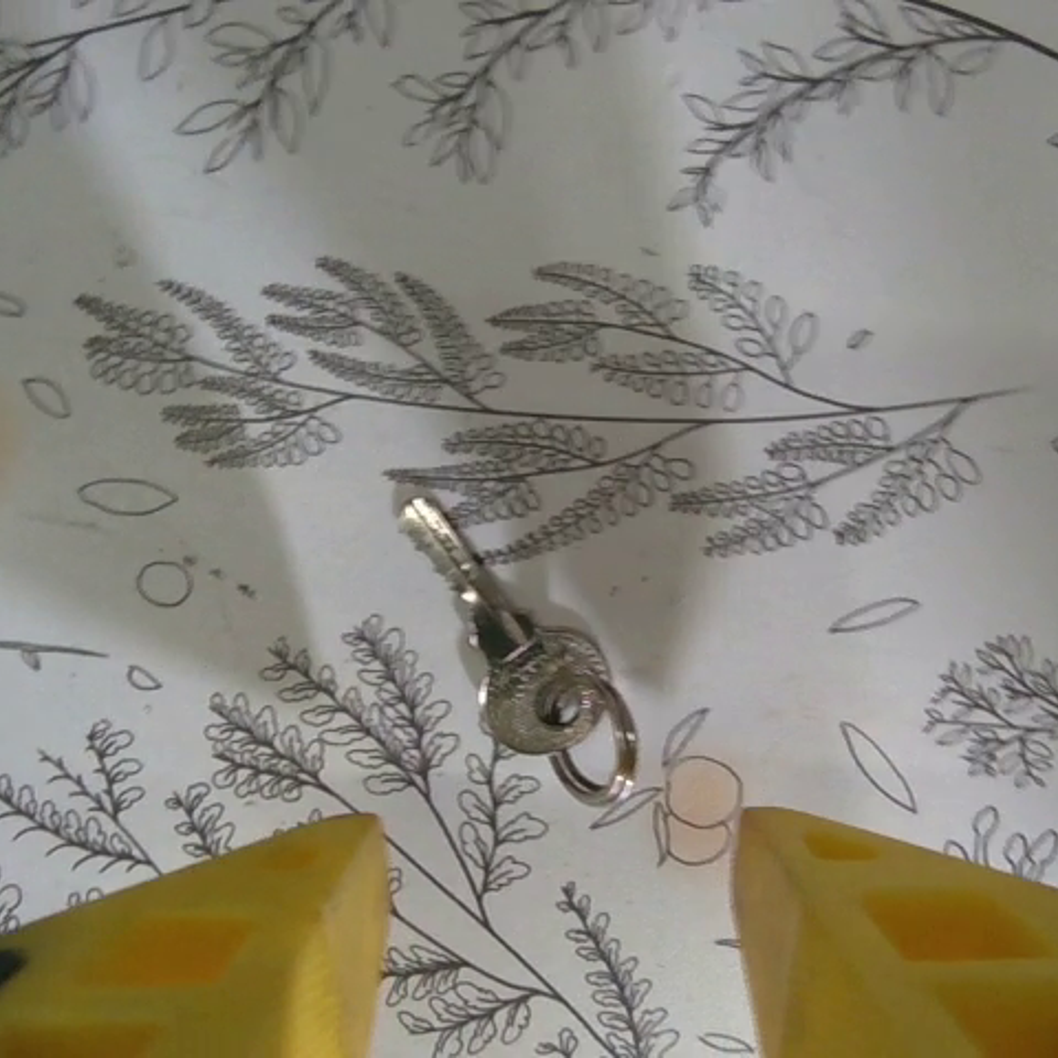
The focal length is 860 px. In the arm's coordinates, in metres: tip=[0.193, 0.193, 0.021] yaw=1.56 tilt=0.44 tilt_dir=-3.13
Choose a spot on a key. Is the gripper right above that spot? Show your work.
Key: pixel (512, 651)
Going straight down, the gripper lands at: (563, 824)
Gap right in the image ≈ -0.005 m
Gap up in the image ≈ 0.021 m
Image right, in the arm's axes = (cos(yaw), sin(yaw)) = (cos(1.56), sin(1.56)) = (0.011, 1.000)
Image up, in the arm's axes = (-sin(yaw), cos(yaw)) = (-1.000, 0.011)
Move = gap right × image right + gap up × image up = -0.005 × (0.011, 1.000) + 0.021 × (-1.000, 0.011) = (-0.021, -0.005) m
Goal = tip + move = (0.193, 0.193) + (-0.021, -0.005) = (0.172, 0.188) m
Length of the move = √((-0.021)² + (-0.005)²) = 0.022 m
Lined up (within 0.02 m)? 0.022 ≥ 0.02, so no
